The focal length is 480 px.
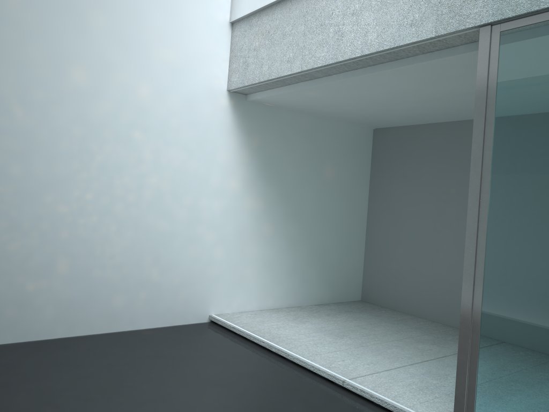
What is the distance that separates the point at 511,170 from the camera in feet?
7.37

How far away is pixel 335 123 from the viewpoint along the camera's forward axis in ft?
17.0

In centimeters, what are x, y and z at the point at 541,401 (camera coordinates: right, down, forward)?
(116, 92, 206)

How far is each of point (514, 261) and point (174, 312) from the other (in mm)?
2829

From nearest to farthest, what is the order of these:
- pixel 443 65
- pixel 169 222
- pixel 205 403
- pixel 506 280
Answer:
pixel 506 280, pixel 205 403, pixel 443 65, pixel 169 222

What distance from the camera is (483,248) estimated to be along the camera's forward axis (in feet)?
7.62

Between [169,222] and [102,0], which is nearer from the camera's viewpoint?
[102,0]

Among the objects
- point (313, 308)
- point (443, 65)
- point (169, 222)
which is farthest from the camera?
point (313, 308)

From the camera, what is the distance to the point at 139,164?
3.87 meters

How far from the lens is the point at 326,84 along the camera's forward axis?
363 cm

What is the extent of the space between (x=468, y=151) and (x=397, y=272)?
4.88 feet

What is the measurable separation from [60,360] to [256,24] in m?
2.95

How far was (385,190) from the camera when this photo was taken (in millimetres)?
5345

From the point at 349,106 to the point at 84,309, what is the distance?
9.32ft

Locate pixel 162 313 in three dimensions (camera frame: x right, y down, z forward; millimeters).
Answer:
(-948, 1051, 4029)

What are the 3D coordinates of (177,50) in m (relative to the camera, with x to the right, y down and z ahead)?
(-0.83, -1.18, 4.04)

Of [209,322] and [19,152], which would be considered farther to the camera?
[209,322]

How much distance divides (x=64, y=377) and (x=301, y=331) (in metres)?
1.90

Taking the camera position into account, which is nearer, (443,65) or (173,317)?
(443,65)

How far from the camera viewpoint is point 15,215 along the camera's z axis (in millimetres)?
3336

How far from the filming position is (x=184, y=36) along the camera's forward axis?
4070mm

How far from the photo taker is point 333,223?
5209mm

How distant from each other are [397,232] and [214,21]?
2.87 meters
